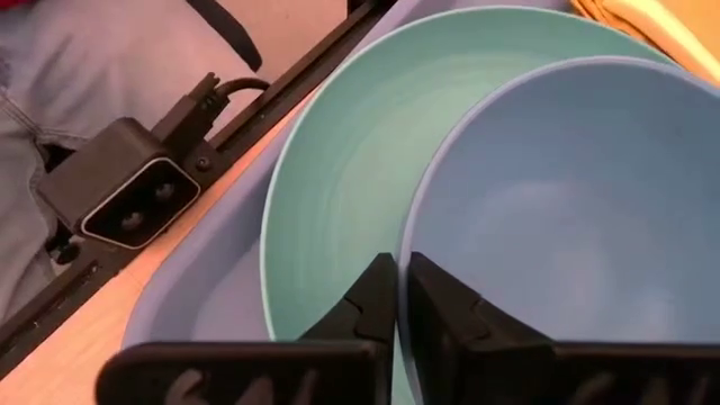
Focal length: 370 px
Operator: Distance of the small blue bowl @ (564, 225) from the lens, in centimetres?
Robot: Approx. 13.9 centimetres
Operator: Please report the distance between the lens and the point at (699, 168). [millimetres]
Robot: Approx. 125 millimetres
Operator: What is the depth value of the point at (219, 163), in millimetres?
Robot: Approx. 195 millimetres
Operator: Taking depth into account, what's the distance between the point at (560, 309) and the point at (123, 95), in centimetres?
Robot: Approx. 45.1 centimetres
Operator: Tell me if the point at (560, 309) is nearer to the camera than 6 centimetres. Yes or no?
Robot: No
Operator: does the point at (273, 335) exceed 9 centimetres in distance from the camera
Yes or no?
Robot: Yes
